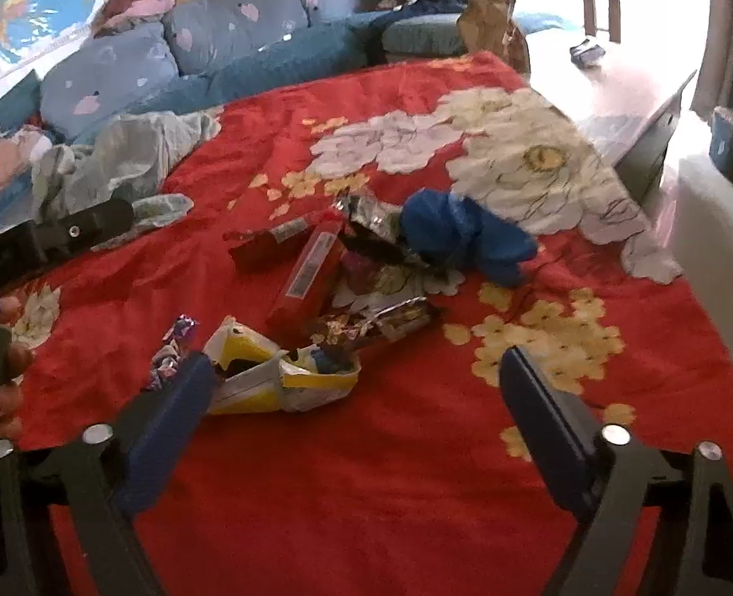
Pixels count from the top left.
**Point (367, 153) to point (599, 519), how far?
Options: 195 millimetres | 382 millimetres | 748 millimetres | 100 millimetres**
382 millimetres

**How far is point (487, 538) from me, looking through this camera?
Options: 78 millimetres | 249 millimetres | 444 millimetres | 139 millimetres**
139 millimetres

**How far is point (398, 11) from point (487, 538)?
Options: 19699 millimetres | 4941 millimetres | 9866 millimetres | 2475 millimetres**
2475 millimetres

**Along the viewing direction, how far away is point (398, 11)?
Options: 1038 millimetres | 1831 millimetres**
1831 millimetres

